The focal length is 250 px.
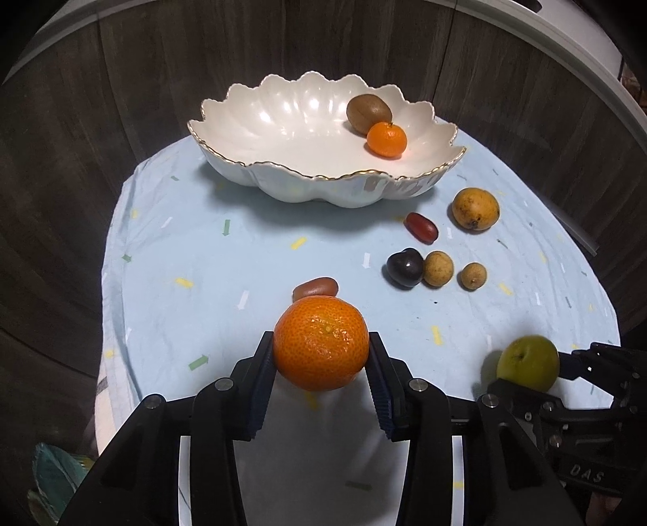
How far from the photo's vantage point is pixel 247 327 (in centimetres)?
15.3

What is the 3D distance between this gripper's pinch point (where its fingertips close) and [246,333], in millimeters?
51

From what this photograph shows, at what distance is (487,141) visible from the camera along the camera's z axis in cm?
39.0

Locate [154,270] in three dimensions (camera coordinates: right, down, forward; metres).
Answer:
(-0.132, -0.003, 0.165)

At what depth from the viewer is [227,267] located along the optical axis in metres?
0.17

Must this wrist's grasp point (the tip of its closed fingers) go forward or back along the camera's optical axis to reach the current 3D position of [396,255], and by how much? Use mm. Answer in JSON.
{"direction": "forward", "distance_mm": 40}

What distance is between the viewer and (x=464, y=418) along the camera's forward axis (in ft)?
0.20

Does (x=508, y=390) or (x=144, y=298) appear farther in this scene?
(x=144, y=298)

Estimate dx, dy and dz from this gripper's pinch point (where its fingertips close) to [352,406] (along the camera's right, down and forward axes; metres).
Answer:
(0.019, 0.043, 0.001)

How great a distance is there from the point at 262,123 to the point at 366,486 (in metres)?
0.38

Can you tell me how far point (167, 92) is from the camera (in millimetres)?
279

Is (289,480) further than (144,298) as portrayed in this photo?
No

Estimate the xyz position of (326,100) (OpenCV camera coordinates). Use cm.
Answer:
(0.8, -25.6, 29.8)

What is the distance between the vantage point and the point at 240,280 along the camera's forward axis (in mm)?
171

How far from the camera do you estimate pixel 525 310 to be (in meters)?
0.17

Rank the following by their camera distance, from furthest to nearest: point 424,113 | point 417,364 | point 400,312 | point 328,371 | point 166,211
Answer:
point 424,113 > point 166,211 > point 400,312 > point 417,364 > point 328,371

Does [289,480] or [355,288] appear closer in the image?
[289,480]

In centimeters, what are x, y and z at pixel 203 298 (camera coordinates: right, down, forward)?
(-8.2, 1.7, 16.0)

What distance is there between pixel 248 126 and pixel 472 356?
1.103 ft

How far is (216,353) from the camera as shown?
0.14 meters

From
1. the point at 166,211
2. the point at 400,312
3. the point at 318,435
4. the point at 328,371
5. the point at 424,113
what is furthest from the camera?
the point at 424,113

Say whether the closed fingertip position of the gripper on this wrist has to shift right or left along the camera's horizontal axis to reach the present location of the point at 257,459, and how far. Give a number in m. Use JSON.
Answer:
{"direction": "left", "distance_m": 0.036}

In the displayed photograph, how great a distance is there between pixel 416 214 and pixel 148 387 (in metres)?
0.25

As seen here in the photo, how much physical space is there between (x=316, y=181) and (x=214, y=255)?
0.10 metres

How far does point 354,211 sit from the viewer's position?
21.8 cm

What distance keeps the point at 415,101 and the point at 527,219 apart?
14.07 inches

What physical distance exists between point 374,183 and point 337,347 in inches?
4.20
